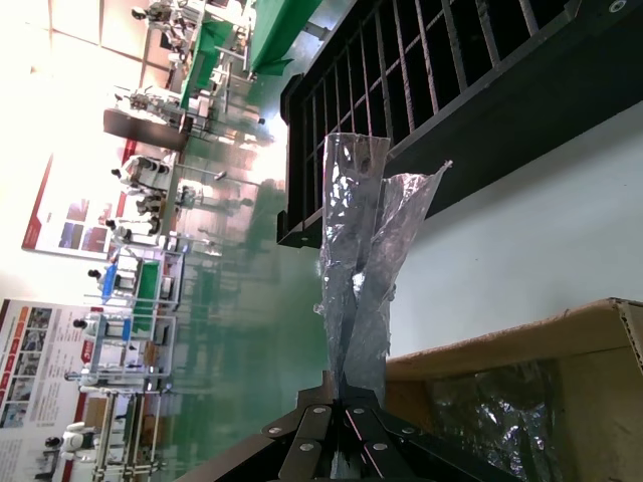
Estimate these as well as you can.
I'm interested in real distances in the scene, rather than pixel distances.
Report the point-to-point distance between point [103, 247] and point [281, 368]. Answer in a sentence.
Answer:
The actual distance between point [103, 247] and point [281, 368] is close to 5.43 meters.
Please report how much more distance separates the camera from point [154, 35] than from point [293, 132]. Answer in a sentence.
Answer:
Relative to the camera, point [154, 35] is deeper than point [293, 132] by 5.86 meters.
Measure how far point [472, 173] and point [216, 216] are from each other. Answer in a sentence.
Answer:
Point [216, 216] lies at a distance from point [472, 173] of about 5.19 meters.
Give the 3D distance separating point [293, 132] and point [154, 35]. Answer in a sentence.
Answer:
A straight line from point [293, 132] to point [154, 35] would be 7.24 meters long.
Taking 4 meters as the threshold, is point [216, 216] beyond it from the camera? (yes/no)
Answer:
Yes.
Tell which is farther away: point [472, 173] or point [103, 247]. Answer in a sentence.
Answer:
Of point [472, 173] and point [103, 247], the one farther from the camera is point [103, 247].
